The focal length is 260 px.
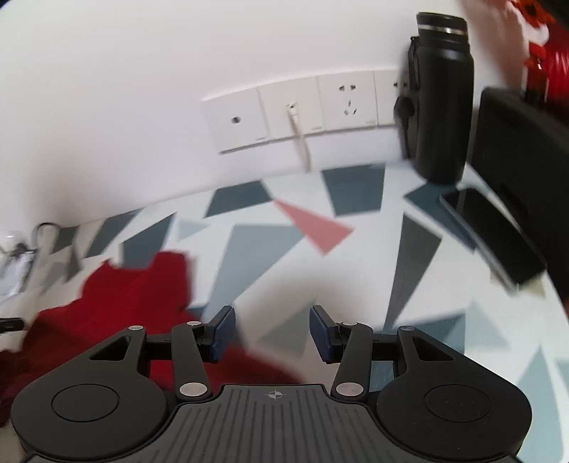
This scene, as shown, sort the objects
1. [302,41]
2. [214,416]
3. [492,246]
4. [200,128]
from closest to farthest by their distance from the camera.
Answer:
1. [214,416]
2. [492,246]
3. [302,41]
4. [200,128]

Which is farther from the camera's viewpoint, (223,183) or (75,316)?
(223,183)

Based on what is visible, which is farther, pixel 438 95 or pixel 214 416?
pixel 438 95

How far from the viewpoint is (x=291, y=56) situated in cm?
29.4

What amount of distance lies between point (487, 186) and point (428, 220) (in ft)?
0.497

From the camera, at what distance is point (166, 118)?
355 mm

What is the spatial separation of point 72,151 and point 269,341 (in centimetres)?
48.0

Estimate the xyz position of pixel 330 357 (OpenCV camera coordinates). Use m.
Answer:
(0.021, 0.039, 0.090)

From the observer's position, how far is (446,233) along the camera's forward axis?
26.5 centimetres

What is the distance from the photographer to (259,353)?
0.219m

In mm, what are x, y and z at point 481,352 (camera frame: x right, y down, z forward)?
(183, 90, 167)

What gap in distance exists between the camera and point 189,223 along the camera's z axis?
1.260 ft

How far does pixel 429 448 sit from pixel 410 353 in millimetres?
36

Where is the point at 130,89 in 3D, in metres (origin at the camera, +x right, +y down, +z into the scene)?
(-0.216, -0.242, 0.315)

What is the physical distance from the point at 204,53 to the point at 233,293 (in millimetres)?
320

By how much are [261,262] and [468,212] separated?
262mm

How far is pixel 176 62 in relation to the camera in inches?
11.59

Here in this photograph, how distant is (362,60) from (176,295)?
0.392 m

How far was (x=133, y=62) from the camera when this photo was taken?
285mm

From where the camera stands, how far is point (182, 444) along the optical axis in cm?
3.8

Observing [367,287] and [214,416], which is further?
[367,287]

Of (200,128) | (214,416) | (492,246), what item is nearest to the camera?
(214,416)

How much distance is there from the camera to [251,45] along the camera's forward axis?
28.3cm
